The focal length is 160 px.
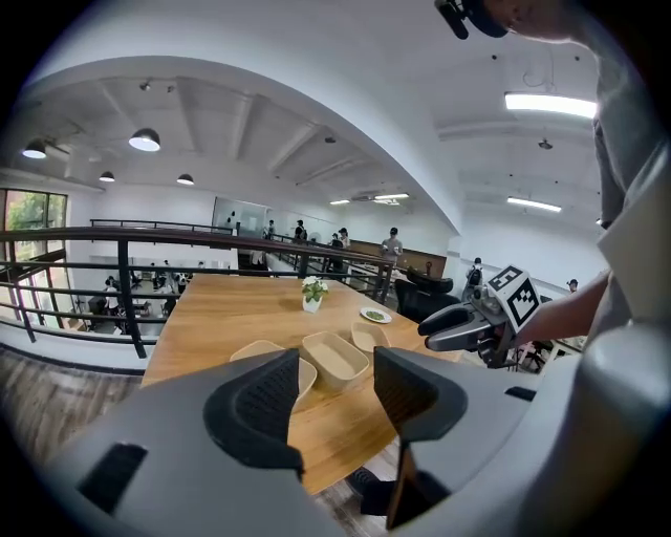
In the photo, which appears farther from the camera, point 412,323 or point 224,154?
point 224,154

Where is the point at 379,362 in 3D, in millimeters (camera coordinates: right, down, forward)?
(27, 57, 90)

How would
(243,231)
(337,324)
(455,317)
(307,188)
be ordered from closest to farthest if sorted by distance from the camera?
(455,317) → (337,324) → (243,231) → (307,188)

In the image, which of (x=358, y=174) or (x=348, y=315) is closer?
(x=348, y=315)

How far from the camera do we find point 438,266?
4315 mm

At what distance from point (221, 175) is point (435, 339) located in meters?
6.265

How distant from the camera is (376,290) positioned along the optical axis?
211.5 cm

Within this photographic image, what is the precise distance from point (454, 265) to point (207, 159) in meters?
8.285

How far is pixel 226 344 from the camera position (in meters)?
0.343

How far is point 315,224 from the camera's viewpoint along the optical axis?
18.944 feet

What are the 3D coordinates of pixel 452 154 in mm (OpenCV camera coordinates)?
(2399, -2394, 2379)

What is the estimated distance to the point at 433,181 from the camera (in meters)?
2.241

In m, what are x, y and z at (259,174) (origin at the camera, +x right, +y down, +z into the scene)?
(-2.630, -3.341, 4.689)

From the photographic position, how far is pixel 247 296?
0.655m

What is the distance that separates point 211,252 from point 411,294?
5.042 meters

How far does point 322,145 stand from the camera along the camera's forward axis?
3.338m

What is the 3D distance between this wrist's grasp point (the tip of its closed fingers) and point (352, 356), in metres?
0.346

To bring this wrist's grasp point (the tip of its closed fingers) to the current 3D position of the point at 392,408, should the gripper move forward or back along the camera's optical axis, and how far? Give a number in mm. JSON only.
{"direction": "back", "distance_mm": 44}

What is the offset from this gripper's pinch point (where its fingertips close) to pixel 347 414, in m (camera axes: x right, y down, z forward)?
(0.015, 0.221, 0.130)

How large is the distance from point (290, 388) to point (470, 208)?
18.571ft

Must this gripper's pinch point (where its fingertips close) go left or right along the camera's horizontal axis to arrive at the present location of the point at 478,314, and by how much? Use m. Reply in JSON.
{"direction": "right", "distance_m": 0.227}

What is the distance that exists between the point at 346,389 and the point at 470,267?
5169 millimetres

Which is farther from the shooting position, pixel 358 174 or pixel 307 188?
pixel 307 188

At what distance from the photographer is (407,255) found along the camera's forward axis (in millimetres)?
4872

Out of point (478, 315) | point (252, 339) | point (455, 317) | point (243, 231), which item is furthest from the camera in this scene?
point (243, 231)

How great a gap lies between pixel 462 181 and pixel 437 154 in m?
1.547

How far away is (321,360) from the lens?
15.24 inches
